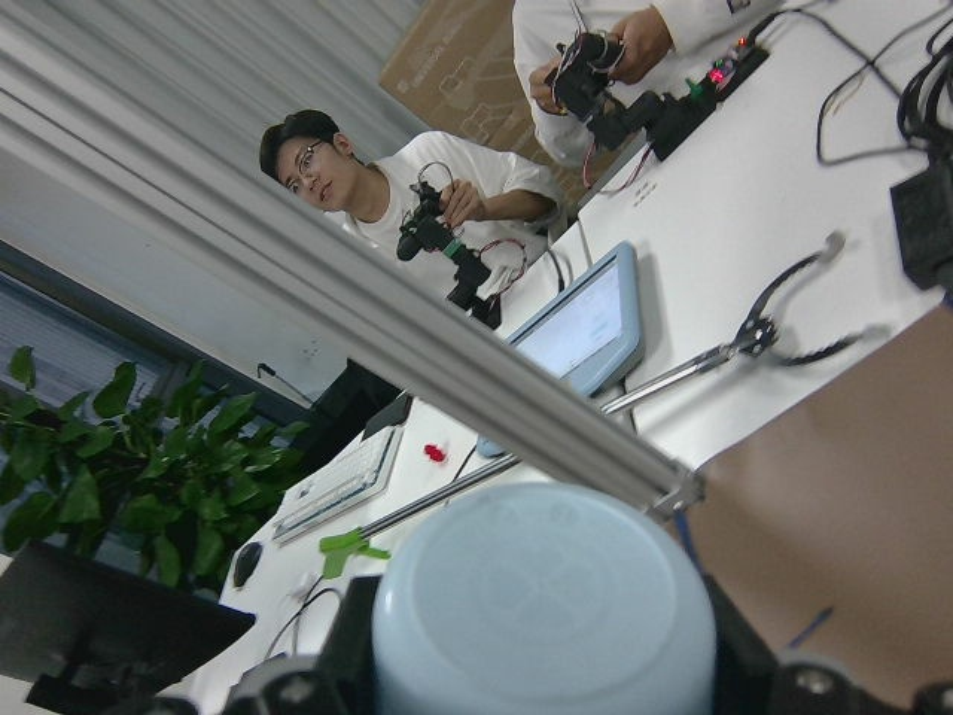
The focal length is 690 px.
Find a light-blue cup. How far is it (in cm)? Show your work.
Location: (533, 599)
Endpoints: (375, 598), (708, 598)
Size in pixels = 708 - 375 = 333 px
True size: about 5.9 cm
Distance = focal length * true size / size in pixels = 690 * 5.9 / 333 = 12.2 cm
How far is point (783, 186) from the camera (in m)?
0.77
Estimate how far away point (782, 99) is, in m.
0.86
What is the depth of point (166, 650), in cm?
100.4
